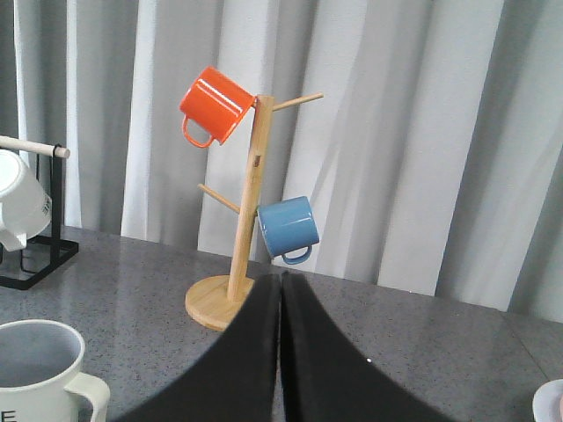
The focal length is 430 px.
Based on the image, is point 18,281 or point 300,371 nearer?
point 300,371

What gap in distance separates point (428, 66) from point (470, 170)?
176 mm

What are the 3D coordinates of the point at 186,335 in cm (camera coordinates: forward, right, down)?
(52.9, -11.2, 16.4)

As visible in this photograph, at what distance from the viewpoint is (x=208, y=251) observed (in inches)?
30.13

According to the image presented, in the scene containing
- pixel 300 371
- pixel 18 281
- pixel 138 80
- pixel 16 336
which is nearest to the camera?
pixel 300 371

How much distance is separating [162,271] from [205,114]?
28.3 centimetres

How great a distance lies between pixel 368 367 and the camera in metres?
0.071

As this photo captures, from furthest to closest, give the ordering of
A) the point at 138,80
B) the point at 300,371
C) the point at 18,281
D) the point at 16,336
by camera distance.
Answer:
the point at 138,80 → the point at 18,281 → the point at 16,336 → the point at 300,371

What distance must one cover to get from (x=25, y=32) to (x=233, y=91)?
15.45 inches

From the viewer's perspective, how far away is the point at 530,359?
1.969 ft

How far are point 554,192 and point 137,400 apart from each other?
65.0cm

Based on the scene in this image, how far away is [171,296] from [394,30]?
491 mm

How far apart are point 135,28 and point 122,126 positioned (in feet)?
0.519

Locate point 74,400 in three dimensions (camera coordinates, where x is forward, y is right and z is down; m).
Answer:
(0.327, -0.152, 0.149)

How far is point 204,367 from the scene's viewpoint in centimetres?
7.1

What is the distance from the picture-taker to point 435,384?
1.695 feet

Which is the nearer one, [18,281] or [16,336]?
[16,336]

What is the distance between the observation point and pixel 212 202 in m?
0.736

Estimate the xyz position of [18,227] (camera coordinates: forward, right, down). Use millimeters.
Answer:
(534, -318, 32)

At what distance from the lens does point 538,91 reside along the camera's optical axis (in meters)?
0.614

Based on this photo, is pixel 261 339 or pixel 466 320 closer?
pixel 261 339

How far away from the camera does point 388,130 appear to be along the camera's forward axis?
68.1 centimetres

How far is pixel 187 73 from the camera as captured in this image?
0.695m
